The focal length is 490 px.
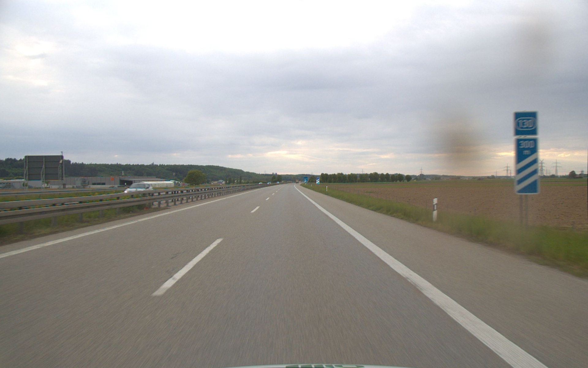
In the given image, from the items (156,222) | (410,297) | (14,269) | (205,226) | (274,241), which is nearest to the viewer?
(410,297)

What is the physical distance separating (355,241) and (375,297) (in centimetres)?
641

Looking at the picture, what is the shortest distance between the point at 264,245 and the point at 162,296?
18.0 ft

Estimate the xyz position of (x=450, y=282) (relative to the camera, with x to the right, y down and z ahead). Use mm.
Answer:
(2373, 1509, 7715)

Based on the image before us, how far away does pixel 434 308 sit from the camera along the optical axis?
20.1 feet

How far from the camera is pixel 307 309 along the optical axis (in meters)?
5.98

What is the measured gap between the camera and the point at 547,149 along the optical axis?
11811 millimetres

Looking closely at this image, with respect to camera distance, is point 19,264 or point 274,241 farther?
point 274,241

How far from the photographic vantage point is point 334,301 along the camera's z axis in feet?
21.1

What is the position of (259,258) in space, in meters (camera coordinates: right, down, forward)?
(-0.80, 1.50, 9.98)

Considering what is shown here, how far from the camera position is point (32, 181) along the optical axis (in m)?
52.2

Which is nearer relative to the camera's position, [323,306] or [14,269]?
[323,306]

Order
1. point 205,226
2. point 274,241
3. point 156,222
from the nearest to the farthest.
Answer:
point 274,241 → point 205,226 → point 156,222

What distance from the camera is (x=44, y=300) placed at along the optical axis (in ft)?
20.8

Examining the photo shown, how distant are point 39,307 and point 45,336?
1276mm

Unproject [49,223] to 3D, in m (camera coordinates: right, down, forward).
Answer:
(-8.25, 1.33, 16.37)

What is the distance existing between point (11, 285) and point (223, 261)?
3.61m

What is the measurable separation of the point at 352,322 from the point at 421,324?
2.51ft

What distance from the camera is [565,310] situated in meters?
6.10

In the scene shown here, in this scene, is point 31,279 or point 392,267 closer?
point 31,279

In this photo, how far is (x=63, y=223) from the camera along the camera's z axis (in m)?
16.7

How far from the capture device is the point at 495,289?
737cm

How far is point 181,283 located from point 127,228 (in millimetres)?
9281
